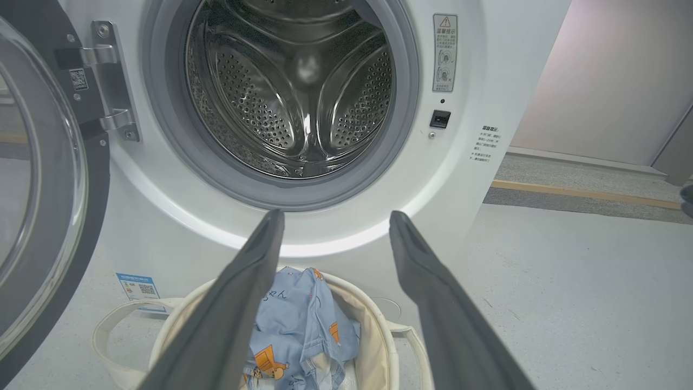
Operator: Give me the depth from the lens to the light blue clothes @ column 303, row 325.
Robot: 36.0 cm.
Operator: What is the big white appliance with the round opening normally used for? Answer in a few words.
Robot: washing clothes
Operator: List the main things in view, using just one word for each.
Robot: washer, basket, clothes, gripper, floor
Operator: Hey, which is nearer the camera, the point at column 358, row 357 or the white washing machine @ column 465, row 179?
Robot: The white washing machine @ column 465, row 179.
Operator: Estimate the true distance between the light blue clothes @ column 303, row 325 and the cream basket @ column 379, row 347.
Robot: 11.2 cm.
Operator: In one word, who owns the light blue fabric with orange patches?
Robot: Unknown
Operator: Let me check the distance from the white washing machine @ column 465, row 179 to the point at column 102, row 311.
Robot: 80.3 cm.
